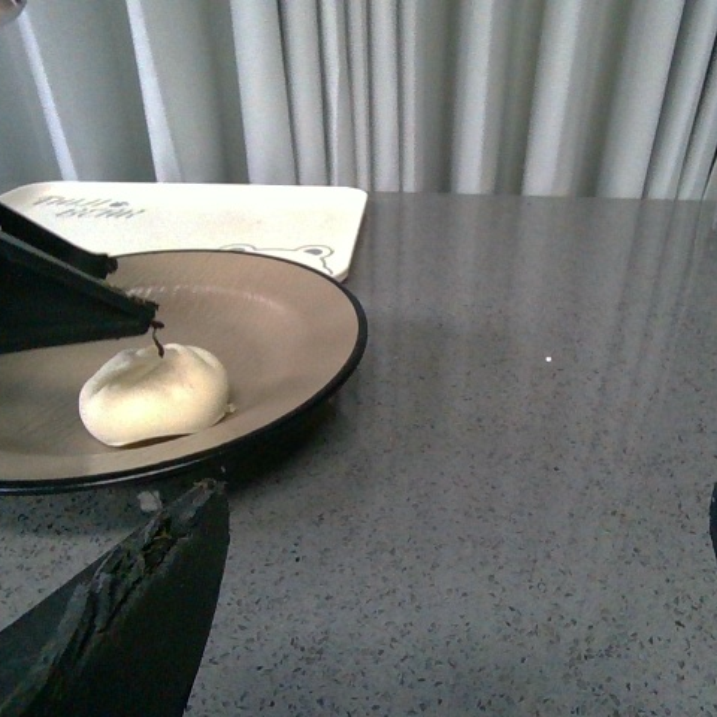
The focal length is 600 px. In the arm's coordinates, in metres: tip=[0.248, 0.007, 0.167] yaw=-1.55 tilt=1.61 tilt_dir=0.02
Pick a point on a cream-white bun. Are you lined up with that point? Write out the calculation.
Cream-white bun: at (144, 396)
Where the gripper would land if it went straight down: below the image
Offset right in the image ≈ -0.113 m
Offset up in the image ≈ 0.121 m
Image right, in the arm's axes = (cos(yaw), sin(yaw)) = (cos(-1.55), sin(-1.55)) = (0.021, -1.000)
Image up, in the arm's axes = (-sin(yaw), cos(yaw)) = (1.000, 0.021)
Move = offset right · image right + offset up · image up = -0.113 · (0.021, -1.000) + 0.121 · (1.000, 0.021) = (0.119, 0.116) m
Target = tip + move = (0.248, 0.007) + (0.119, 0.116) = (0.367, 0.123) m
Length of the move = √(0.119² + 0.116²) = 0.166 m
Lined up (within 0.02 m)? 0.166 ≥ 0.02, so no
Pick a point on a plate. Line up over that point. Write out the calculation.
Plate: at (286, 329)
Where the gripper would land if it went straight down: below the image
Offset right in the image ≈ -0.076 m
Offset up in the image ≈ 0.221 m
Image right, in the arm's axes = (cos(yaw), sin(yaw)) = (cos(-1.55), sin(-1.55)) = (0.021, -1.000)
Image up, in the arm's axes = (-sin(yaw), cos(yaw)) = (1.000, 0.021)
Move = offset right · image right + offset up · image up = -0.076 · (0.021, -1.000) + 0.221 · (1.000, 0.021) = (0.219, 0.081) m
Target = tip + move = (0.248, 0.007) + (0.219, 0.081) = (0.467, 0.088) m
Length of the move = √(0.219² + 0.081²) = 0.233 m
Lined up before the move (within 0.02 m)? 0.233 ≥ 0.02, so no
